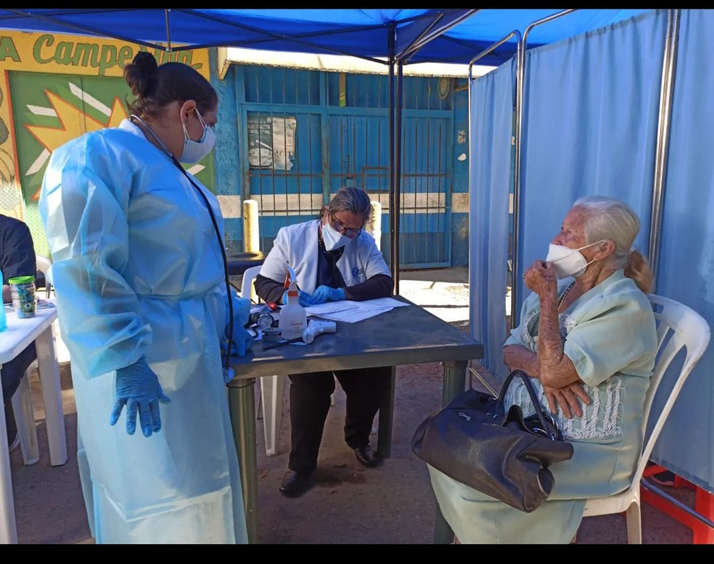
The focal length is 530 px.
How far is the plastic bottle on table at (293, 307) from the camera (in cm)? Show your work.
Endpoints: (288, 273), (288, 340)
Actual size ≈ 25.4 cm
Size in the image = 340 − 273 = 67 px
Distance from the camera = focal length × actual size ÷ size in the image = 530 × 25.4 ÷ 67 = 200.9 cm
